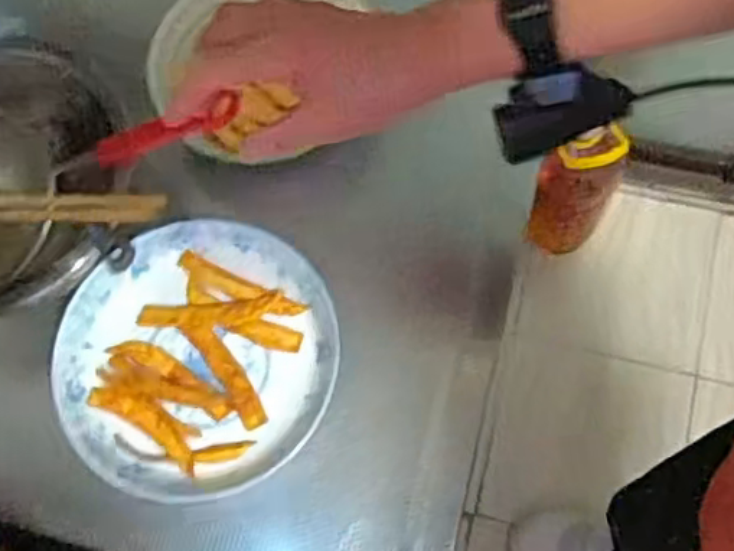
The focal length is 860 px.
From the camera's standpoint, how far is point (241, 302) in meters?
0.626

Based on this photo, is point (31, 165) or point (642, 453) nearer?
point (31, 165)

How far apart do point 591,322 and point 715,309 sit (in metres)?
0.210

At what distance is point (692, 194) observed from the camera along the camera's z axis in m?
1.439

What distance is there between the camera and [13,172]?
68.1 centimetres

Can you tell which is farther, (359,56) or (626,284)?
(626,284)

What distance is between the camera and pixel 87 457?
584 millimetres

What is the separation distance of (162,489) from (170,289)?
148mm

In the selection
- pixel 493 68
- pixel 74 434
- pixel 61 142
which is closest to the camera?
pixel 493 68

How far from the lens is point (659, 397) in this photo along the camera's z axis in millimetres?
1369

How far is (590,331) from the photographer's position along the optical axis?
1386mm

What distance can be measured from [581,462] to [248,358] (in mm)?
886

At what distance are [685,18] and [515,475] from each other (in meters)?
1.044

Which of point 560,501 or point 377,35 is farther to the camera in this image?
point 560,501

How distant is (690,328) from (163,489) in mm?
1053

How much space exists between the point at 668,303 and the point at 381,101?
1.073 meters

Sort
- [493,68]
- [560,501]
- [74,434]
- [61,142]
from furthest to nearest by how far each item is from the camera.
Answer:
[560,501], [61,142], [74,434], [493,68]

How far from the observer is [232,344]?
622 millimetres

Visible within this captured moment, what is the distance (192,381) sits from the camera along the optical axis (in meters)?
0.613

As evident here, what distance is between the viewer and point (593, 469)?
1351 mm

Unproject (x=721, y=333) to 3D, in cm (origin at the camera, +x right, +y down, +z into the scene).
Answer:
(58.0, 9.6, 139.5)

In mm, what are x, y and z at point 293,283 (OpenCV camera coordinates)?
(-53, 6, 621)

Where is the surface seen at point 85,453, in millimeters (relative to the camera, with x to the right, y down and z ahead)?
(-191, 121, 585)
